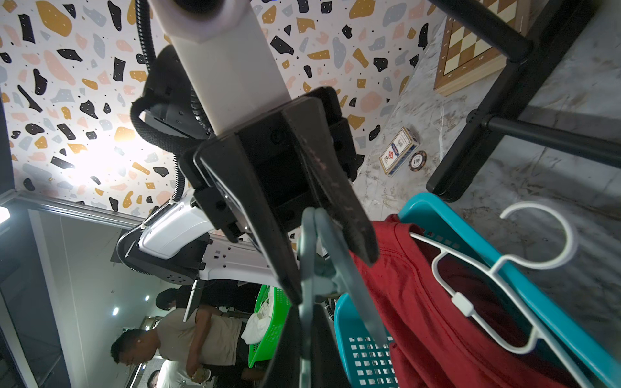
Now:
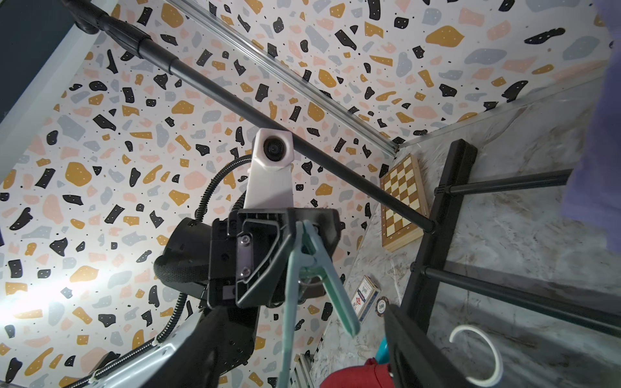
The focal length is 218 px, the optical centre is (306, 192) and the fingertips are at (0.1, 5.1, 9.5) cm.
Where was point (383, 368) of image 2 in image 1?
[404, 227]
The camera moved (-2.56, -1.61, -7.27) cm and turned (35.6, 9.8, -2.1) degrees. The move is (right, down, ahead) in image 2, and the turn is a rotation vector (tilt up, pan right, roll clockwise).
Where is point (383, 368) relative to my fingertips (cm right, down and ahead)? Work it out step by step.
Same point in image 1: (404, 227)
Lens distortion: small, but non-square pixels can throw off triangulation
Estimated depth ≈ 27.1 cm
Right of the camera ≈ 9.7 cm
Down from the camera ≈ 20.4 cm
From the fingertips = (right, down, depth) - fingertips = (9.7, 20.4, 27.1) - (0.1, 5.1, 9.5) = (9.6, 15.3, 17.6) cm
Between the fingers? no
